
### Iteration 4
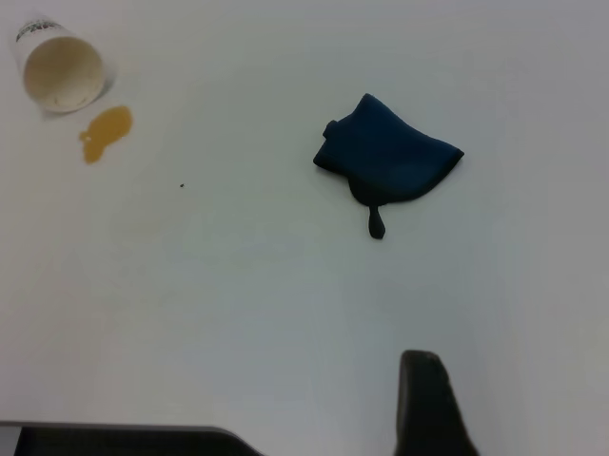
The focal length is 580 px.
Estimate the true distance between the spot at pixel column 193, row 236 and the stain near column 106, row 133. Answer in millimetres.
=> 176 mm
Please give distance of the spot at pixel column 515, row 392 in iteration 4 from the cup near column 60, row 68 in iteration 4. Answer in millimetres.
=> 559 mm

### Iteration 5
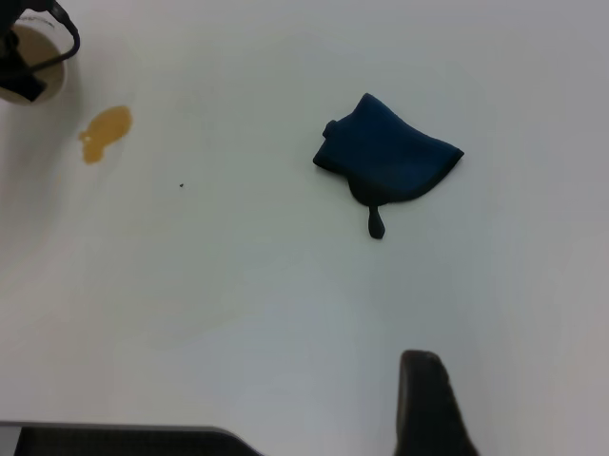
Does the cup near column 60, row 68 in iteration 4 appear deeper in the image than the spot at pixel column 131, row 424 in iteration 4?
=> yes
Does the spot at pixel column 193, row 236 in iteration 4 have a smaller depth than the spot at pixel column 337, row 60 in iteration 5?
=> yes

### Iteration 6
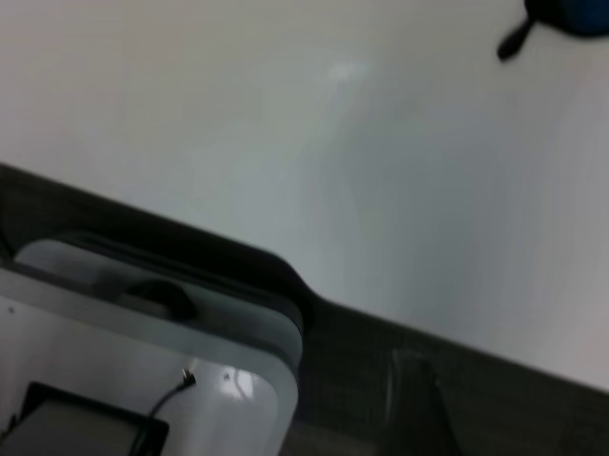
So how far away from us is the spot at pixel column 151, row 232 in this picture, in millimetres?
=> 1130 mm
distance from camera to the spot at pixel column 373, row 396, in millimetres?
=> 1283 mm
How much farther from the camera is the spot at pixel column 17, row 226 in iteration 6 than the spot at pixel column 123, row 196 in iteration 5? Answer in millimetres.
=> 570 mm
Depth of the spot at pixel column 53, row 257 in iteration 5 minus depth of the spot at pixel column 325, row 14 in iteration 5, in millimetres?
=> -162 mm

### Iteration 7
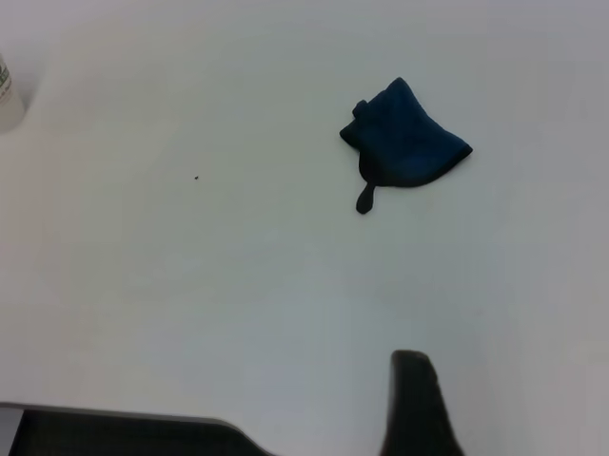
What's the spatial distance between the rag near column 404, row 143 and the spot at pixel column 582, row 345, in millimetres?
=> 252 mm
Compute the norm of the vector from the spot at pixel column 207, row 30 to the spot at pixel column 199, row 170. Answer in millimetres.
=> 222 mm
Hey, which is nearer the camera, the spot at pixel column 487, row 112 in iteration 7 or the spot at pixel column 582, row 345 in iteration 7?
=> the spot at pixel column 582, row 345 in iteration 7
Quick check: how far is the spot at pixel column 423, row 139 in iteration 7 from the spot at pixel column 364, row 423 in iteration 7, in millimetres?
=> 292 mm
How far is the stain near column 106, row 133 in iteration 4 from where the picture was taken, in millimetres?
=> 643 mm
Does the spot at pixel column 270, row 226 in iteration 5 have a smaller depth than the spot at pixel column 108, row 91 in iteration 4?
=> yes
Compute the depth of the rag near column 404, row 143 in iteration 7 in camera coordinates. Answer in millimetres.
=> 598 mm
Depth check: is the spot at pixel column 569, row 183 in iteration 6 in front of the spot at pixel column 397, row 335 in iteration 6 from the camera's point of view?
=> yes
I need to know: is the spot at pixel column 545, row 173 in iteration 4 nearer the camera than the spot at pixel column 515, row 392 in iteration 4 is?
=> no
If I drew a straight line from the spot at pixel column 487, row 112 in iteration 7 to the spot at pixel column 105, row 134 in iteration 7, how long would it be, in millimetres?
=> 417 mm
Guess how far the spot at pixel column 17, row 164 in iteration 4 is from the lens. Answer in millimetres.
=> 628 mm
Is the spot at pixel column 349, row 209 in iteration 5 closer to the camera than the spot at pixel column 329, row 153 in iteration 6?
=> no
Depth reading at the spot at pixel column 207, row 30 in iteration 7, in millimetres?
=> 726 mm
